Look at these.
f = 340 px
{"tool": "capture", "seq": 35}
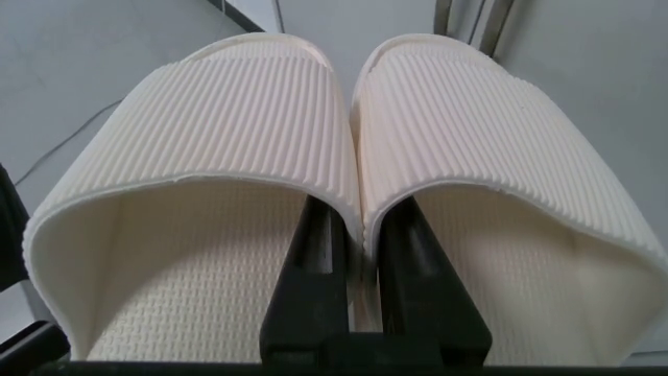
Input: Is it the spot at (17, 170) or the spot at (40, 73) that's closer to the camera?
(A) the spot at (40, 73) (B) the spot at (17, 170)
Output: B
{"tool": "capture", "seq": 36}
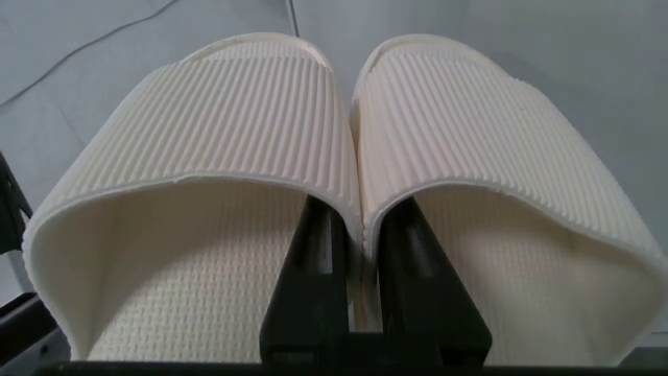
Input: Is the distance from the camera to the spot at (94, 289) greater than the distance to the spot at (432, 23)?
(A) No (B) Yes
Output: A
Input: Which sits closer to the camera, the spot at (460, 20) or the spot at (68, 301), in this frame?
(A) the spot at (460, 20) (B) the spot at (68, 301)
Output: B
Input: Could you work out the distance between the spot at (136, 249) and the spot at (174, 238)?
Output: 14 mm.
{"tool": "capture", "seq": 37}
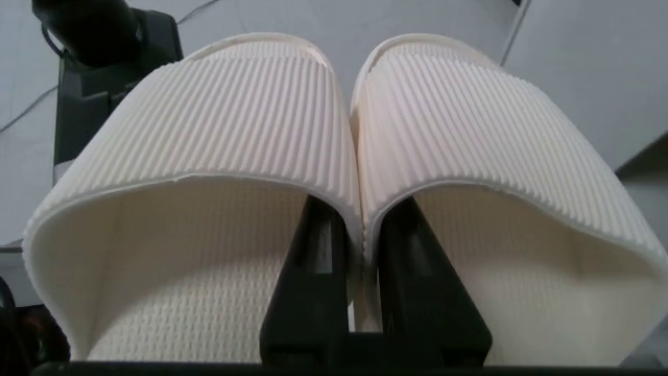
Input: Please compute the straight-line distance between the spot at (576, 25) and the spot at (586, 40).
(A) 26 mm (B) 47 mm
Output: A
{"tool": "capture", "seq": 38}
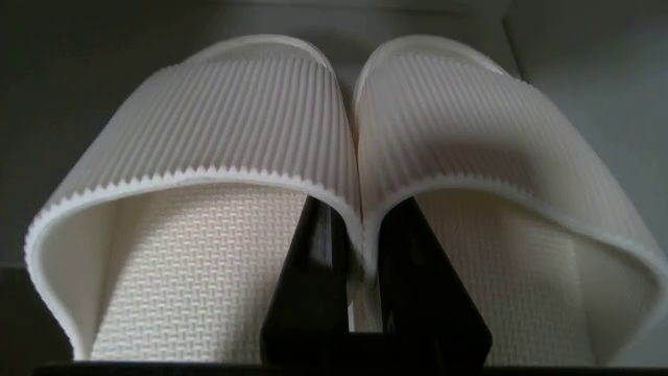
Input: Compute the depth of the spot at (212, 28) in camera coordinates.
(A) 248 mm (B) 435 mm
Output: A
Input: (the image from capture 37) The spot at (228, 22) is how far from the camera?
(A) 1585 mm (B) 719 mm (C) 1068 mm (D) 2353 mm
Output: C
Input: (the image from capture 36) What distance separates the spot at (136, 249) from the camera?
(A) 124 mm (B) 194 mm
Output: A
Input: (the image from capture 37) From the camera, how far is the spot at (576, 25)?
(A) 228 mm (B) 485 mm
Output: B
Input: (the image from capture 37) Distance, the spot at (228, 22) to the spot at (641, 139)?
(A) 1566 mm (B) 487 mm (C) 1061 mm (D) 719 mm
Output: C
